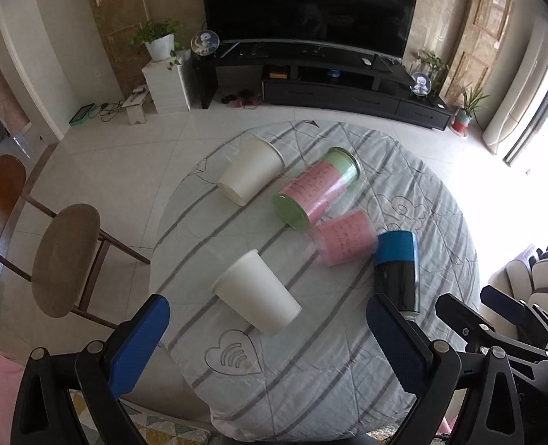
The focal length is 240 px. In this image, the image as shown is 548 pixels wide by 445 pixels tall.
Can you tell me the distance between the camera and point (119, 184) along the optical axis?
4.217ft

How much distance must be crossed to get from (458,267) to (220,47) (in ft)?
6.049

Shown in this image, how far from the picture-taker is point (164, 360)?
2.654 feet

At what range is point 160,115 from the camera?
5.320ft

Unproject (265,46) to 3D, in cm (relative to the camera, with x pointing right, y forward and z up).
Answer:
(-4.6, 137.4, 127.1)

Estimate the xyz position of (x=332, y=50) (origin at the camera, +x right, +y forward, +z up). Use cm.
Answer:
(44.6, 139.1, 127.4)

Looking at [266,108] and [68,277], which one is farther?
[266,108]

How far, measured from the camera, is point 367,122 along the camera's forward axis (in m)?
1.572

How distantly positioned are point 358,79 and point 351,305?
1742 millimetres

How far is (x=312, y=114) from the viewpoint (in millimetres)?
1592

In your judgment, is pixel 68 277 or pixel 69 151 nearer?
pixel 68 277

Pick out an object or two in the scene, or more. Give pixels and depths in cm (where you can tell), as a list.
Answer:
- pink cup (345, 238): 28.2 cm
- striped grey cloth (349, 360): 25.4 cm
- wooden chair (40, 251)
- pink-and-green cup (316, 190): 30.5 cm
- black-and-blue cup (397, 275): 25.5 cm
- dark TV stand (330, 81): 143.7 cm

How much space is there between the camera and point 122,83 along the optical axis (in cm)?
154.8

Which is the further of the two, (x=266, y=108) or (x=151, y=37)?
(x=266, y=108)

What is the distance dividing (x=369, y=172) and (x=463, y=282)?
26.0 cm

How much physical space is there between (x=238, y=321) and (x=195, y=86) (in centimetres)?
188.2

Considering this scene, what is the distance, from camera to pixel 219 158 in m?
0.407

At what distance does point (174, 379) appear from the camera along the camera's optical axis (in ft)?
2.539
